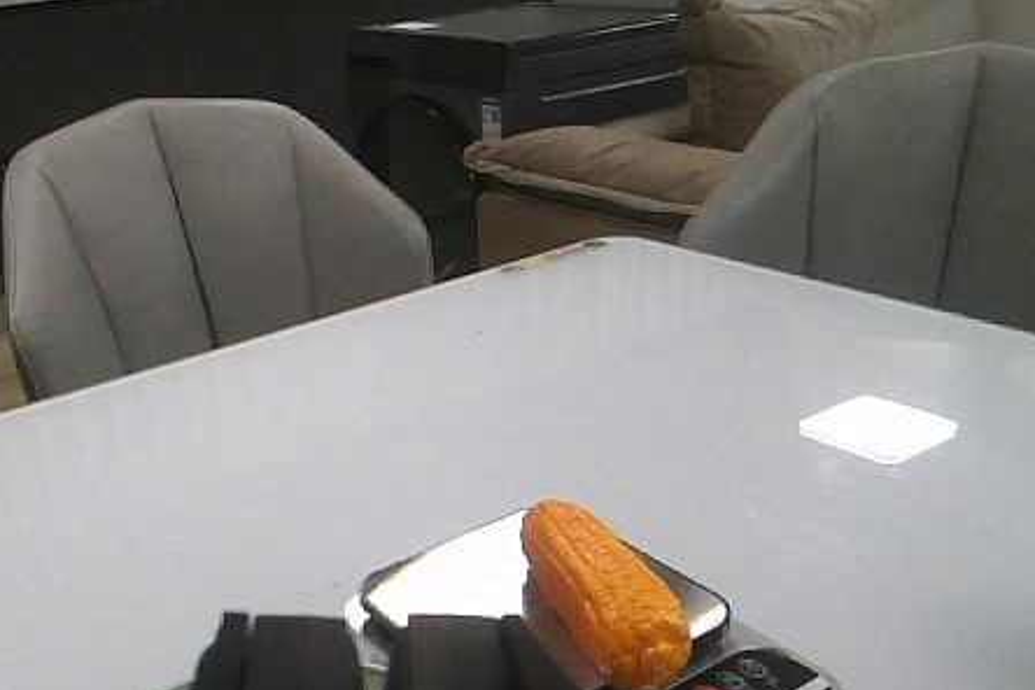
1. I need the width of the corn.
Approximately 4.4 cm.
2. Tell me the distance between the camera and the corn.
47.6 cm.
